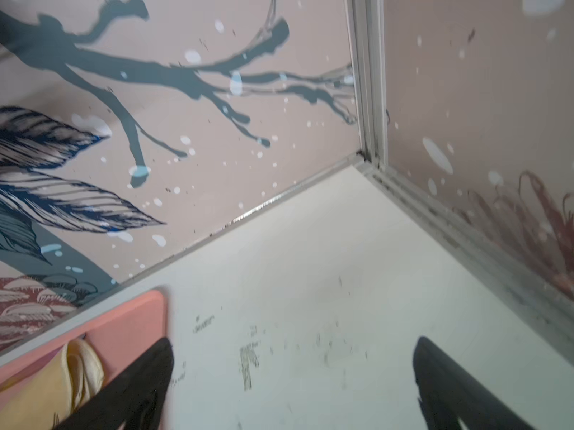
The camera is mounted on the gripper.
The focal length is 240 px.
(1) Say which is nearer to the lens: pixel 147,194 or pixel 358,138. Reply in plain English.
Solution: When pixel 147,194 and pixel 358,138 are compared by distance to the camera, the closer is pixel 147,194.
(2) I'm wondering how far pixel 219,76 is from pixel 358,138. Reply in plain English.
Solution: A straight line from pixel 358,138 to pixel 219,76 would be 28.8 cm long.
(3) Please tell me the depth of pixel 80,211 as seen from the camera. Reply in plain English.
Solution: The distance between the lens and pixel 80,211 is 39.5 cm.
(4) nearer the camera? pixel 49,356 or pixel 228,330
Reply in plain English.
Solution: When pixel 49,356 and pixel 228,330 are compared by distance to the camera, the closer is pixel 228,330.
(5) How far is pixel 219,76 from me, looking through this camera? Reply in plain English.
Solution: From where the picture was taken, pixel 219,76 is about 35.6 cm away.
(6) So how far away from us is pixel 123,101 in this picture? Reply in plain English.
Solution: From the look of it, pixel 123,101 is 33.6 cm from the camera.
(7) how far pixel 228,330 from pixel 123,101
Reply in plain English.
Solution: Pixel 228,330 and pixel 123,101 sit about 32.6 cm from each other.
